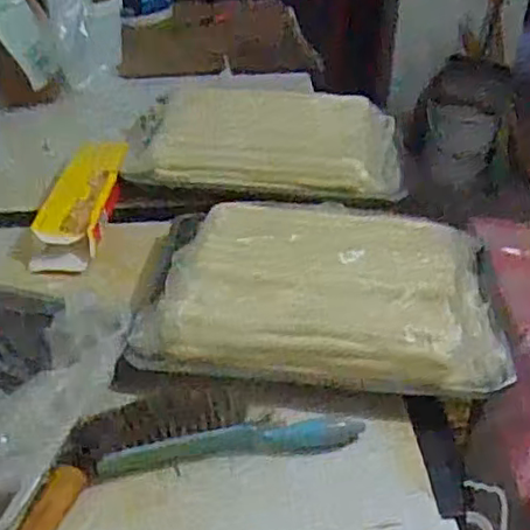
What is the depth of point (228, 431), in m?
0.808
